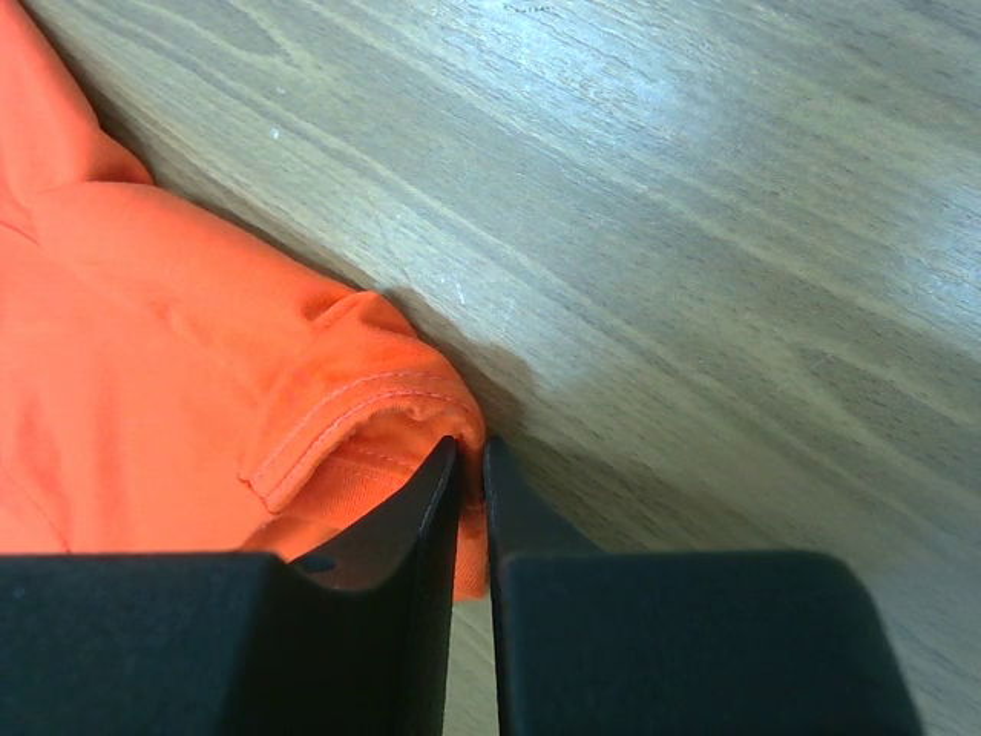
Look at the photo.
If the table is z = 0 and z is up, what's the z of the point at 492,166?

It's 0.0 centimetres up.

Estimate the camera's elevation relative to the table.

It's 12.5 centimetres up.

